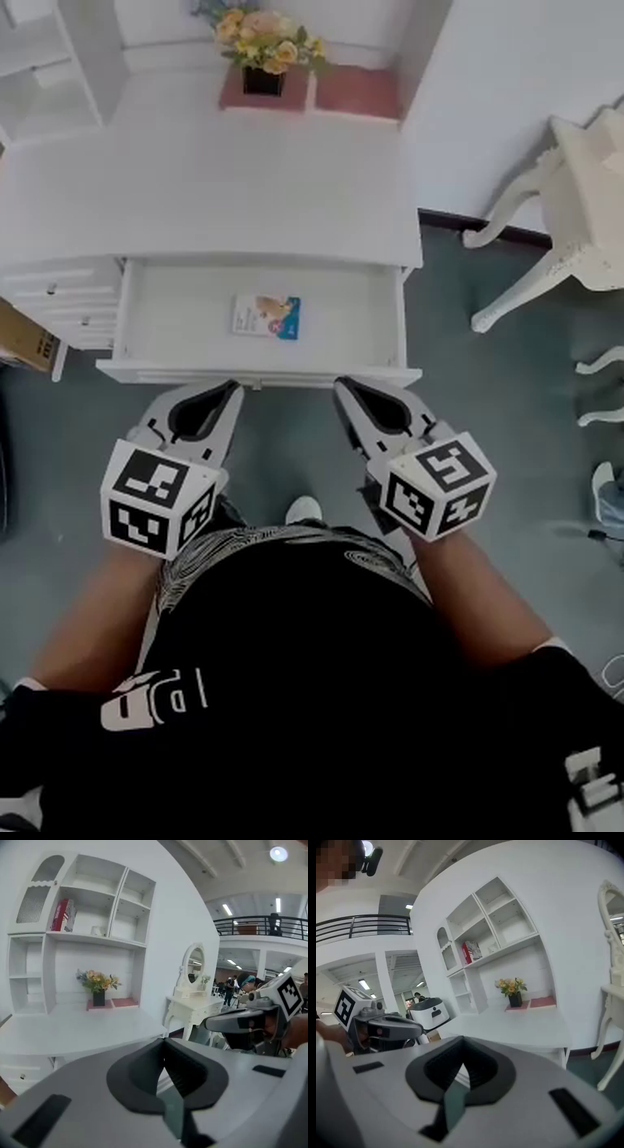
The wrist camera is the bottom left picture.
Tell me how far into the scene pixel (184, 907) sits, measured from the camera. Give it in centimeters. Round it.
approx. 113 centimeters
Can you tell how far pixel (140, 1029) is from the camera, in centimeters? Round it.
approx. 56 centimeters
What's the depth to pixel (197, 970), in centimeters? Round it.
approx. 165 centimeters
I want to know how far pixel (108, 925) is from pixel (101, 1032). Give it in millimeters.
approx. 669 millimeters
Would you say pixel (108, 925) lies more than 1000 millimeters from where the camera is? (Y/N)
N
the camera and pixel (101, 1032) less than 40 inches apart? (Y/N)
Y
